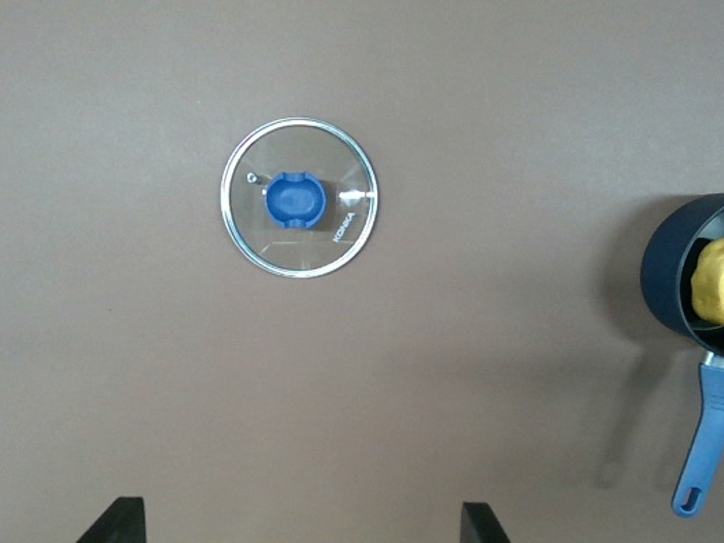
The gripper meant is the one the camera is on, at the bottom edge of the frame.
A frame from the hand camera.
how far do I still have to push forward to be even with the blue knob
Give it in mm. approximately 389 mm
what's the in-plane offset to the blue knob from the tool tip's line
Give it in mm. 33 mm left / 166 mm up
